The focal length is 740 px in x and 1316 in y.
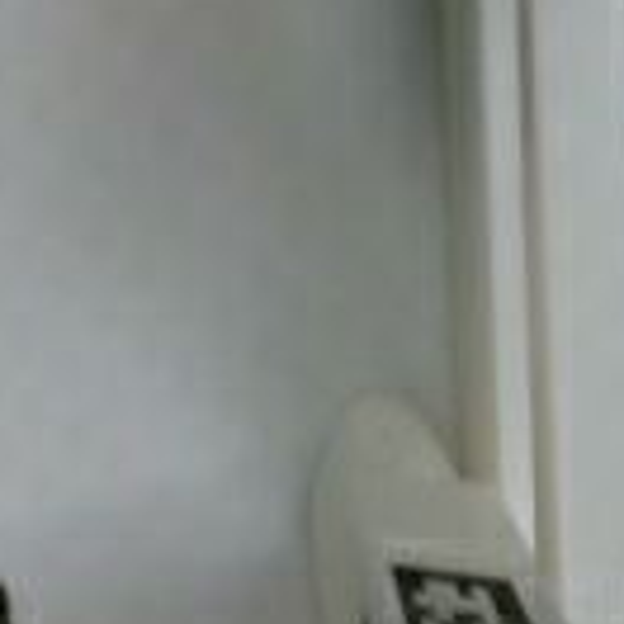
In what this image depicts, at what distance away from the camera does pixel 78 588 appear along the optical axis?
164 millimetres

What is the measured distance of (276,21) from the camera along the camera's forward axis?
15.3cm

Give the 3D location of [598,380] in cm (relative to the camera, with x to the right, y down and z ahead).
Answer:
(5.4, 0.7, 14.6)

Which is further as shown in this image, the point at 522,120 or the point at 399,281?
the point at 399,281

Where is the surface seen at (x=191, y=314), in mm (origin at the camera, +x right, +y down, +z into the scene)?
(-26, 0, 159)

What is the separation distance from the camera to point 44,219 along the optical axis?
0.152 m

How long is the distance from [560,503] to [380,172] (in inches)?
2.03

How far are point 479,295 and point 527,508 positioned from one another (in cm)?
2.5

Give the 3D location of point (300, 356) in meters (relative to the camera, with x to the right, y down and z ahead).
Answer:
(-0.003, 0.006, 0.163)

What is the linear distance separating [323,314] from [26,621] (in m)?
0.076

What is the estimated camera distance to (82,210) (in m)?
0.153

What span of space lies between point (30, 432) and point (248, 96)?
0.062 m

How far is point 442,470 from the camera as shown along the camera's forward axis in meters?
0.157

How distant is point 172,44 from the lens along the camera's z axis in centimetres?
15.0

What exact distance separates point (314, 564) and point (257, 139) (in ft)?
0.180

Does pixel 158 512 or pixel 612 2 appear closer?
pixel 612 2

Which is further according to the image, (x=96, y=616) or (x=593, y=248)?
(x=96, y=616)

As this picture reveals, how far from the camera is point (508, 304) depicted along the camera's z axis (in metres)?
0.141

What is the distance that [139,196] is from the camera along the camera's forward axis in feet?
0.505

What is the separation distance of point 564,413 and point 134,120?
0.091 m

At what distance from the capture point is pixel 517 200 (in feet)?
0.455
